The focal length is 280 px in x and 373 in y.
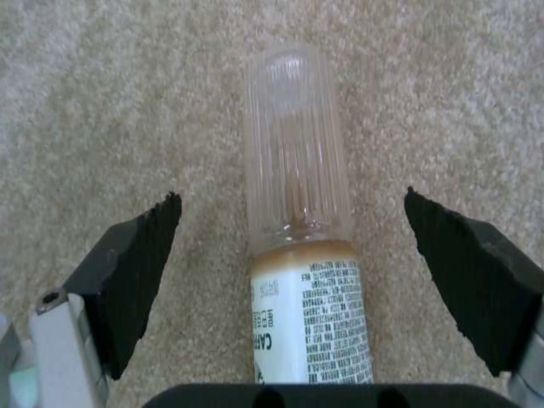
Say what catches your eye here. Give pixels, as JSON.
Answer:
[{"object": "small clear bottle", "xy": [303, 226]}]

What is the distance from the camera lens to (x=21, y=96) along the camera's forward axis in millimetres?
202

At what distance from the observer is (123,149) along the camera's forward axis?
0.609 ft

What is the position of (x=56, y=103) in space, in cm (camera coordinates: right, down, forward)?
(-15.6, -5.4, 19.8)

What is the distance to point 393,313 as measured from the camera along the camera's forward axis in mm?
150

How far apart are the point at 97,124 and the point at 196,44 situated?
8.2 cm

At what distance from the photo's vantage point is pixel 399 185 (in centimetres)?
16.6

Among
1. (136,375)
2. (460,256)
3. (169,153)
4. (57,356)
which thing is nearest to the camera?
(57,356)

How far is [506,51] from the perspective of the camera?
0.180m

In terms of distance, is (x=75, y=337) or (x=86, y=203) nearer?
(x=75, y=337)

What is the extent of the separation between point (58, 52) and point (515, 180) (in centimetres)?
31.7

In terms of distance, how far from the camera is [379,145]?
172mm

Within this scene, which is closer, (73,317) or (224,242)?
(73,317)

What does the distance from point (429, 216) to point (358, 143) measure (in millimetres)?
73

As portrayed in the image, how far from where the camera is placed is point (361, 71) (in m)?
0.185

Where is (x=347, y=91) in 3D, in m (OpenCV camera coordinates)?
(0.049, -0.056, 0.182)

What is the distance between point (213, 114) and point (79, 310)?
0.445 ft

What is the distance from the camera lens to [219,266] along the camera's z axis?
0.534ft
